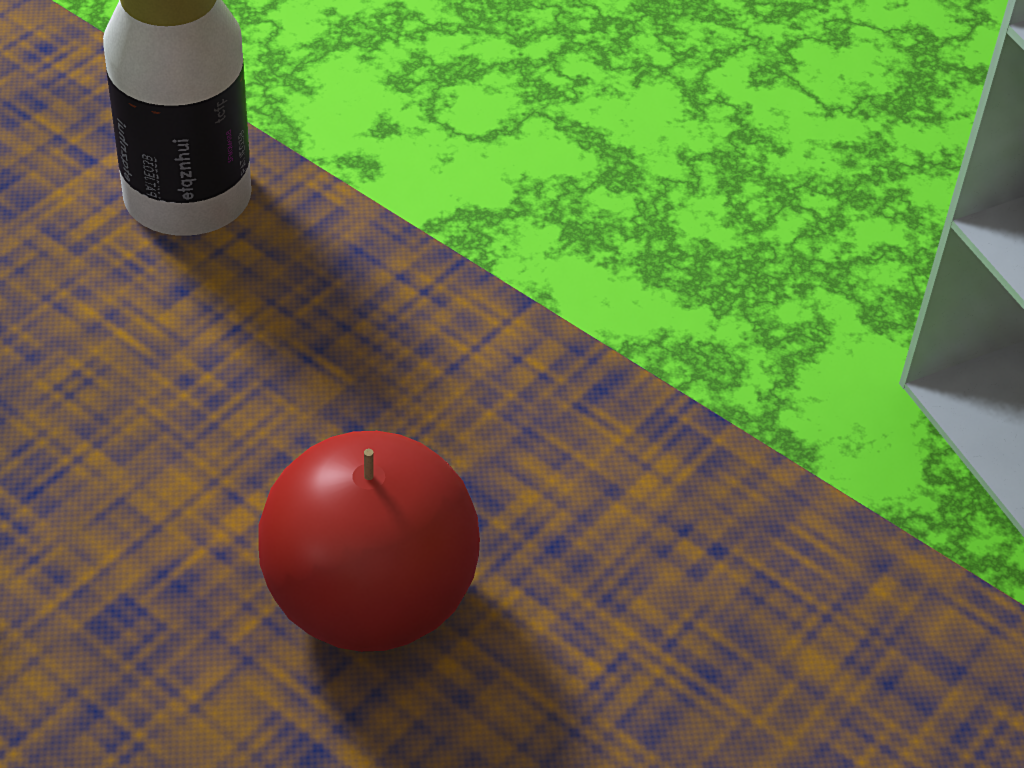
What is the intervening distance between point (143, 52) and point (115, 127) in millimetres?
41

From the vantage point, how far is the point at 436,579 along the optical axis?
21.59 inches

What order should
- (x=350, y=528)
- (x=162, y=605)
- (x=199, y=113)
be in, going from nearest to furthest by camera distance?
(x=350, y=528)
(x=162, y=605)
(x=199, y=113)

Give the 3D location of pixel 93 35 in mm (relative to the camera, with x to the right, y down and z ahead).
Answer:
(-154, -128, 753)

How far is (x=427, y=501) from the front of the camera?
1.802ft

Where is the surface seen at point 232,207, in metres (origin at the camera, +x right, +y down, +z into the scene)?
(-0.094, -0.059, 0.688)

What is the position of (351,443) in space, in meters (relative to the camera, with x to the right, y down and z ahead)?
(-0.044, 0.016, 0.560)

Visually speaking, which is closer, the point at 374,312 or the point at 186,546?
the point at 186,546

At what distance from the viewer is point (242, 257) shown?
68.1 centimetres

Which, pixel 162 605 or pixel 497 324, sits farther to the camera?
pixel 497 324

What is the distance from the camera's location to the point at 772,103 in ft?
6.66

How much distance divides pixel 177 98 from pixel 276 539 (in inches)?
6.50

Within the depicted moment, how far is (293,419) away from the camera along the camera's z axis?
2.085 feet

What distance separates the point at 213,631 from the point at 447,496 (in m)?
0.08

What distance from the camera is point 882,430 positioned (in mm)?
1752

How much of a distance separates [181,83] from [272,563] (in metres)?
0.17

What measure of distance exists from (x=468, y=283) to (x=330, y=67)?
4.574ft

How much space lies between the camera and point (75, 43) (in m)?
0.75

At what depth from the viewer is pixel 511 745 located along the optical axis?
56.2cm

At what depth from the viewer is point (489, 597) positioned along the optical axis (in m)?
0.59

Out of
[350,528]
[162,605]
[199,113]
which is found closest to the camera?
[350,528]

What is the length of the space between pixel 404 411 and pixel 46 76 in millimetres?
204
